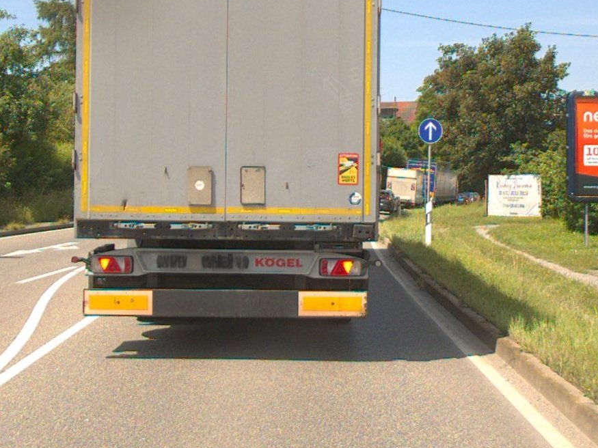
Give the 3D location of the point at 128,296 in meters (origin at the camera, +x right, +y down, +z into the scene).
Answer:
(-1.42, 0.58, 9.26)

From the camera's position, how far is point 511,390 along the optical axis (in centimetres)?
812

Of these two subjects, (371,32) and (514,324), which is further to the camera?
(514,324)

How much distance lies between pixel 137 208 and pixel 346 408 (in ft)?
8.77

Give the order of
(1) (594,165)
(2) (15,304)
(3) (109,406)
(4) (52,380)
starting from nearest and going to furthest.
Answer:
(3) (109,406) → (4) (52,380) → (2) (15,304) → (1) (594,165)

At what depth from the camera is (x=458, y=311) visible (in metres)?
12.7

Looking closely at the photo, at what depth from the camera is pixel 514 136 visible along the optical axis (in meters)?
53.0

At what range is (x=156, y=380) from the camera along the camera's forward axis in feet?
28.2

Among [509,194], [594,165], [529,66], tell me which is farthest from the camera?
[529,66]

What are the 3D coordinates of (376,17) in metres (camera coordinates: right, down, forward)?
(0.64, -1.63, 9.08)

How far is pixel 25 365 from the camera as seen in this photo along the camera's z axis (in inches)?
354

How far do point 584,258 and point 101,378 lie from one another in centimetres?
1959

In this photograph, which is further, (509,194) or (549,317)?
(509,194)

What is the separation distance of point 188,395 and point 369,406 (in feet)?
4.16

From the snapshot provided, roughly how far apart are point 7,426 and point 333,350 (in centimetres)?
357

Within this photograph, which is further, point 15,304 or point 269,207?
point 15,304

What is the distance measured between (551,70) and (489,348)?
43.5 m

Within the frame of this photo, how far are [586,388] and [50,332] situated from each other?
561 centimetres

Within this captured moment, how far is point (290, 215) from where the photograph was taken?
9.30 m

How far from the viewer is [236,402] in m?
7.61

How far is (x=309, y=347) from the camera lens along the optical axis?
32.7 ft

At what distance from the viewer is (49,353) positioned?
9.63 m

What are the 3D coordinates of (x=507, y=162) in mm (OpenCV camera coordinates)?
(10013, -2846, 52918)
